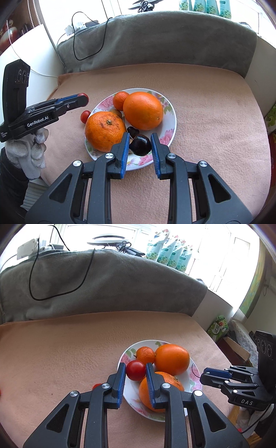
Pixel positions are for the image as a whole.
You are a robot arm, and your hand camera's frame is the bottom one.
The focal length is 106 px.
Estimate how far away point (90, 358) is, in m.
0.203
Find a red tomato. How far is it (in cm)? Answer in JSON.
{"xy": [135, 370], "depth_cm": 11.1}
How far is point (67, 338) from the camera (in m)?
0.219
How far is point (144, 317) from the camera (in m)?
0.349
